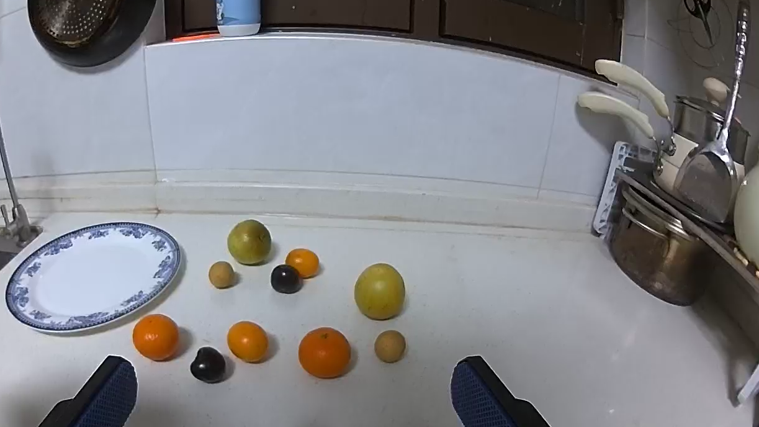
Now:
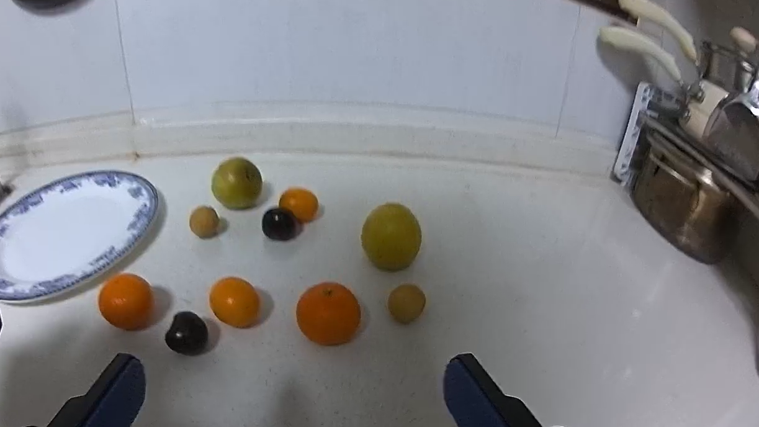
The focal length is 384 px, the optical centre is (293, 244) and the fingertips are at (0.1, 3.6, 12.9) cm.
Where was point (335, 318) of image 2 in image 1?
[329, 357]
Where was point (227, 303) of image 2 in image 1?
[242, 342]
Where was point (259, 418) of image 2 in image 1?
out of view
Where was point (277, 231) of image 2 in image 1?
[283, 285]
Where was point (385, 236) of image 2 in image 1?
[374, 290]
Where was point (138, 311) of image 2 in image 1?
[166, 345]
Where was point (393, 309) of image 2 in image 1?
[378, 351]
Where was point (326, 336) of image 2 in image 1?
[321, 371]
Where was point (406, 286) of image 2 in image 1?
[390, 332]
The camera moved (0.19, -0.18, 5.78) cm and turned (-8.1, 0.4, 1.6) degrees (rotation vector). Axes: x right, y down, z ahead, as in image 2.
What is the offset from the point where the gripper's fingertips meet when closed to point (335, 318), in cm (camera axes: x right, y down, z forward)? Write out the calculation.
In image 1: (329, 357)
Lens distortion: too large to triangulate
Depth by eye: about 22.8 cm
Right of the camera = (x - centre x) * depth / focal length = (335 - 293) * 22.8 / 384 = 2.5 cm
Down from the camera = (y - centre y) * depth / focal length = (318 - 244) * 22.8 / 384 = 4.4 cm
Offset = (right, down, depth) - fingertips = (2.5, 4.4, 22.8) - (0.1, 3.6, 12.9) = (2.4, 0.8, 9.9) cm
Would closing now pinch that exact spot? no
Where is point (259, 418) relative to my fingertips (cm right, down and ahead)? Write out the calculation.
In image 1: out of view, so can't triangulate
Depth by eye: about 20.1 cm
Right of the camera: about -1.9 cm
Down from the camera: about 9.8 cm
Offset = (right, down, depth) - fingertips = (-1.9, 9.8, 20.1) - (0.1, 3.6, 12.9) = (-2.0, 6.2, 7.2) cm
Would closing now pinch that exact spot? no
